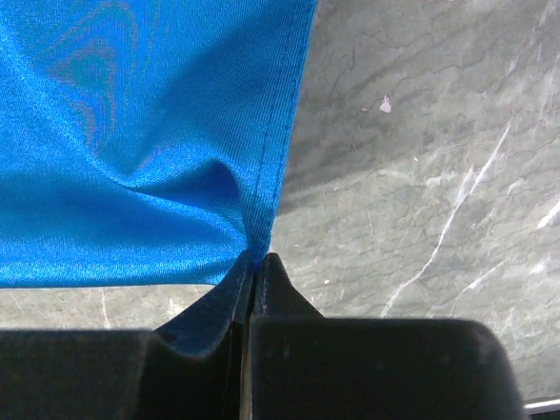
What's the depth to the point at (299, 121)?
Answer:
6.2 inches
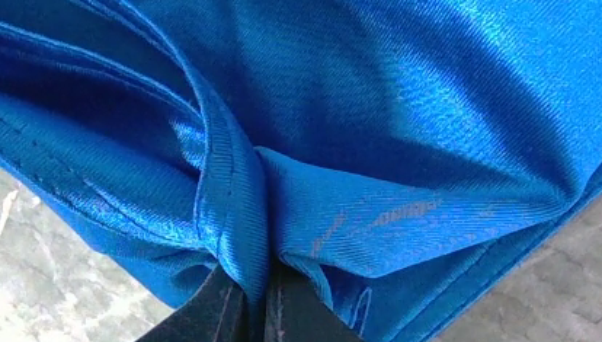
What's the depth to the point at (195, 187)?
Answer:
5.3 inches
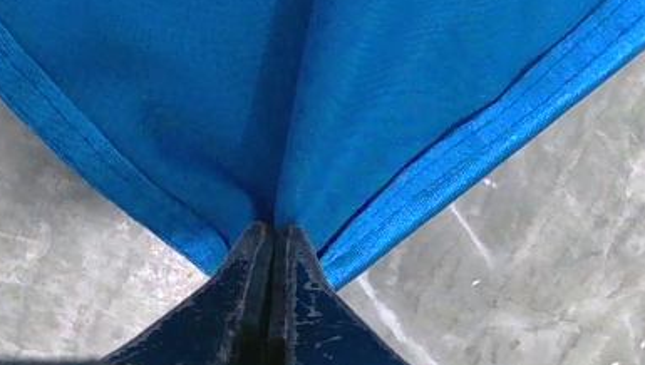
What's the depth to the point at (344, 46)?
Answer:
5.7 inches
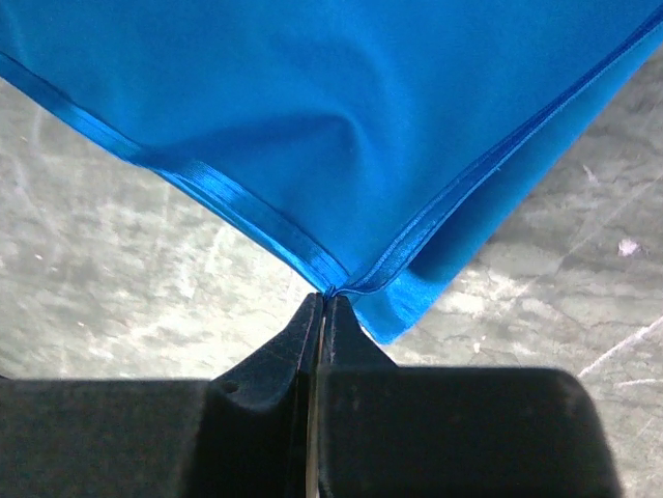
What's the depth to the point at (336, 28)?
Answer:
5.9 inches
